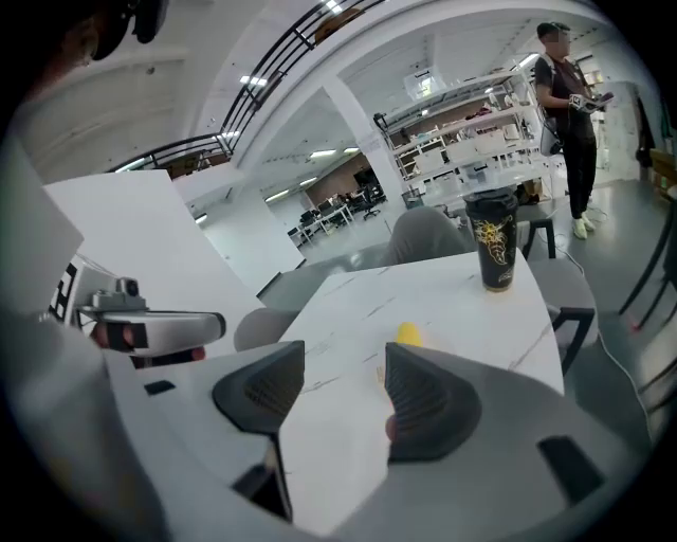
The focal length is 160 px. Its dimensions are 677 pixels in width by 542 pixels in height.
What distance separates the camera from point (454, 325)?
26.3 cm

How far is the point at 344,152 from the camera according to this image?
4.785m

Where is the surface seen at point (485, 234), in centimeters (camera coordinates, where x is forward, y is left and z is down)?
(20.8, -23.3, -5.5)

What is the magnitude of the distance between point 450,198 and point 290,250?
4.437m

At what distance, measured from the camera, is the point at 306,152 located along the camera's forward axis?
13.038 feet

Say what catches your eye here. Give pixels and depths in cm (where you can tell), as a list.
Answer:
- person (567, 107)
- corn cob (409, 335): 26.7 cm
- cup (493, 254)

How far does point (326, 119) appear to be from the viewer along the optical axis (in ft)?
8.549

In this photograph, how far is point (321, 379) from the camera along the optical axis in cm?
31.8

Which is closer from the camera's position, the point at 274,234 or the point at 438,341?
the point at 438,341

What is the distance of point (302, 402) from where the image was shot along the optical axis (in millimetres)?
285

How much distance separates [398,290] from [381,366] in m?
0.218

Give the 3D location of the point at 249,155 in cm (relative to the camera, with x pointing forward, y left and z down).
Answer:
(235.8, 173.5, -209.5)

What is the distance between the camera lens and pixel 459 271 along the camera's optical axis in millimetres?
355

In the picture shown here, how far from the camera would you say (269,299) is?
11.804 feet

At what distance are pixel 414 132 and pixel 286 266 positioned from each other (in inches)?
252.82

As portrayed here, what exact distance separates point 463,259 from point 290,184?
19.317 ft

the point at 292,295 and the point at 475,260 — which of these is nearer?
the point at 475,260

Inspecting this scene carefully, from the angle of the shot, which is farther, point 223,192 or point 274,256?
point 274,256
